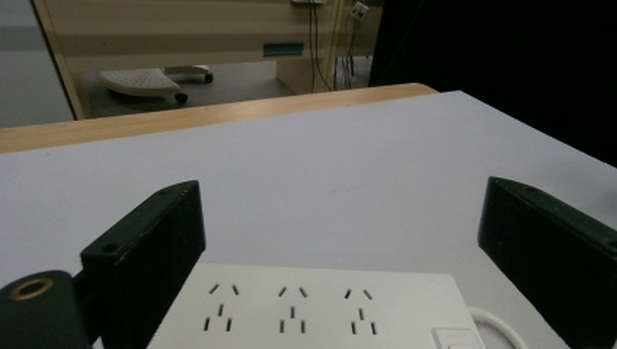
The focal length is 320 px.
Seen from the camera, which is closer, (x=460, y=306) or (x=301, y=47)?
(x=460, y=306)

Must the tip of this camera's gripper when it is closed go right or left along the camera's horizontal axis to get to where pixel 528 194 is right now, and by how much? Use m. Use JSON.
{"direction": "right", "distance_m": 0.050}

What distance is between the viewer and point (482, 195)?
1.186 ft

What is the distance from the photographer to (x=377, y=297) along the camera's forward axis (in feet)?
0.70

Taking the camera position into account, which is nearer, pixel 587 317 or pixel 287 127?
pixel 587 317

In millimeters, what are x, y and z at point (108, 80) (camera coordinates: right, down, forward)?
(-1023, -481, 1601)

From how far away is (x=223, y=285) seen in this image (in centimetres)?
20.5

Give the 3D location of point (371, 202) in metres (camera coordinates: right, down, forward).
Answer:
(0.065, 0.029, 0.327)

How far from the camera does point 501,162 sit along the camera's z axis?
1.401 feet

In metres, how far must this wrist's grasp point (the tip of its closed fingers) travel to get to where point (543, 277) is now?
0.06

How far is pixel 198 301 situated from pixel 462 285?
0.20 metres

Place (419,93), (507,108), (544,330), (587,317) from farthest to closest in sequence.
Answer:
(507,108), (419,93), (544,330), (587,317)

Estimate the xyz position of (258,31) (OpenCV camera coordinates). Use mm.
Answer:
(-222, -633, 1387)

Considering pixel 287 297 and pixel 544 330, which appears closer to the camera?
pixel 287 297

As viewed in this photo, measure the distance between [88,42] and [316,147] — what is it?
117.7 cm

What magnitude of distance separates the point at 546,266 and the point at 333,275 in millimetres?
160

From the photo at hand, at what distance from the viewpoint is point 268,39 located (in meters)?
1.43

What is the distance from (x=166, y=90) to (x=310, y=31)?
2.578 ft

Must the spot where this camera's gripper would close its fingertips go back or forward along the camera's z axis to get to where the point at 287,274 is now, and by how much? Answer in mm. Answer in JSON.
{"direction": "forward", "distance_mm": 105}

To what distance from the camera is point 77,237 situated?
250 millimetres

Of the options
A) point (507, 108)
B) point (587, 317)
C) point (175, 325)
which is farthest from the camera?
point (507, 108)

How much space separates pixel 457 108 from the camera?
0.56 meters

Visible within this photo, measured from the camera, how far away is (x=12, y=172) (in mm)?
300

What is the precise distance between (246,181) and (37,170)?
20.2cm

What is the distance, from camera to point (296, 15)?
142.0 cm

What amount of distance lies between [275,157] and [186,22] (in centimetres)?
113.9

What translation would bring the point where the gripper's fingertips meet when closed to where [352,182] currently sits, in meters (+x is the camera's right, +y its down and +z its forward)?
(0.039, 0.001, 0.239)
